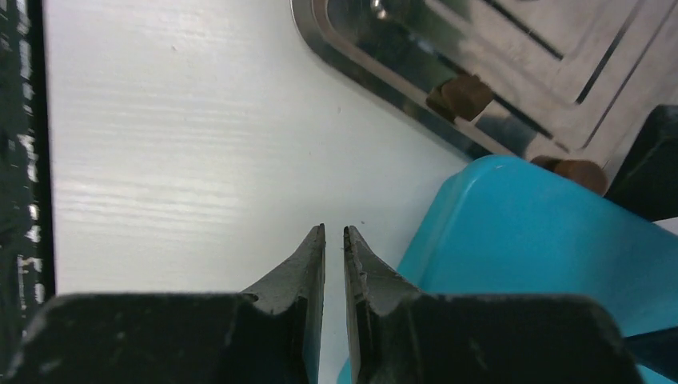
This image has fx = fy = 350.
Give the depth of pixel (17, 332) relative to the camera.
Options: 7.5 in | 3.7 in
7.5 in

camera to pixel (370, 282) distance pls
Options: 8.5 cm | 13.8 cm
8.5 cm

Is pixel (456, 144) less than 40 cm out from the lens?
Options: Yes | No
Yes

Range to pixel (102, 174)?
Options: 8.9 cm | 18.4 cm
18.4 cm

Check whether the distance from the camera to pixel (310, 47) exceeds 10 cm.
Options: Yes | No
Yes

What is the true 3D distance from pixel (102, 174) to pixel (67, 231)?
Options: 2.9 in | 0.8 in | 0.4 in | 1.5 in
1.5 in

